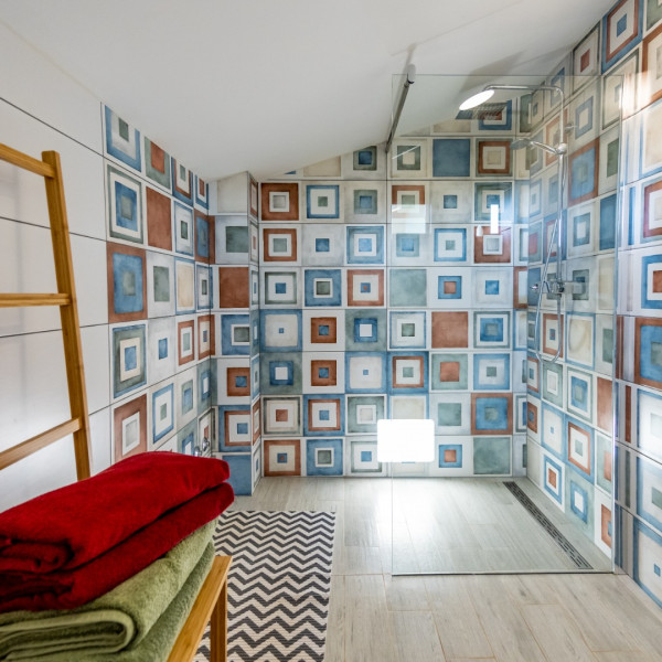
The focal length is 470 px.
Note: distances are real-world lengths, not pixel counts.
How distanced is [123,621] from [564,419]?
6.31 ft

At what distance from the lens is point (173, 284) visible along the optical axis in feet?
7.07

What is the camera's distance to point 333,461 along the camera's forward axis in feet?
9.77

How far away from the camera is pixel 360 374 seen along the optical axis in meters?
2.89

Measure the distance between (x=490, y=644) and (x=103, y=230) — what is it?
1.82m

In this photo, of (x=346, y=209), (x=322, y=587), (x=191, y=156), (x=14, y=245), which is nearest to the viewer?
(x=14, y=245)

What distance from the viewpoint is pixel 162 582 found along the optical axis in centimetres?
69

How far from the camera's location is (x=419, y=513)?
2.05 metres

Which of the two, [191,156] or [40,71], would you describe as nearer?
[40,71]

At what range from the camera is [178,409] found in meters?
2.24

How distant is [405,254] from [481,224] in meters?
0.33

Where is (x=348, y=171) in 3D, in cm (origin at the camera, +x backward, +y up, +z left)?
(-287, 97, -10)

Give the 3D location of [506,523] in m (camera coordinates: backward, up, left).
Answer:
(-2.00, -0.82, -0.75)

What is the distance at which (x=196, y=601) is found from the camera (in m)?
0.89

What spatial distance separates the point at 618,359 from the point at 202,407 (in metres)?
2.04

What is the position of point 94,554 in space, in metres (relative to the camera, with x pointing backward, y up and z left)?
(-0.64, -0.30, 0.32)

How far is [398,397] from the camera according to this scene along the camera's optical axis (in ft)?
6.94

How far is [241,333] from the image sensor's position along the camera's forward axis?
273cm

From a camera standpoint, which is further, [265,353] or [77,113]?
[265,353]

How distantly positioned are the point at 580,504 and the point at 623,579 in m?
0.30

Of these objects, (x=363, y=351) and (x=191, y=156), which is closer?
(x=191, y=156)

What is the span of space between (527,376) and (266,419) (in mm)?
1622

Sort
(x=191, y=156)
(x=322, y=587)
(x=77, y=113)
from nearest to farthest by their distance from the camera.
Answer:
(x=77, y=113), (x=322, y=587), (x=191, y=156)
